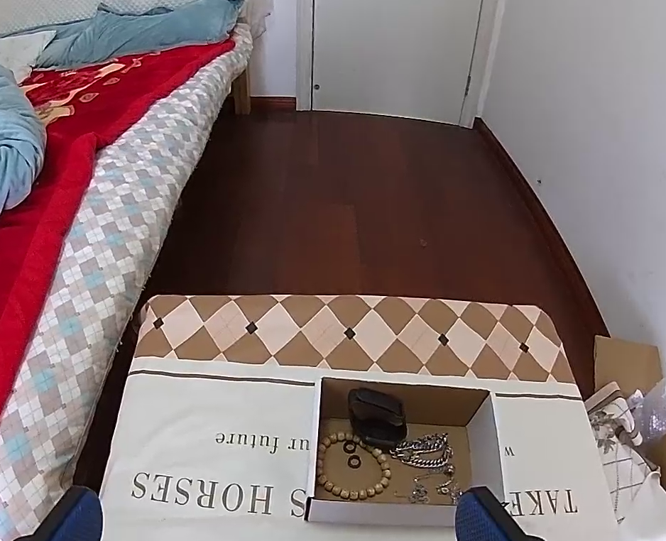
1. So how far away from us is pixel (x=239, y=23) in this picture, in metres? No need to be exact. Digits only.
1.70
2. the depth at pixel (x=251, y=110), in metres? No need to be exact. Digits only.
2.18
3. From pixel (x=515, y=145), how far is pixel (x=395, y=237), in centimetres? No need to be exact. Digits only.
88
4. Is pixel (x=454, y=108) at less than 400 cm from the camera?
yes
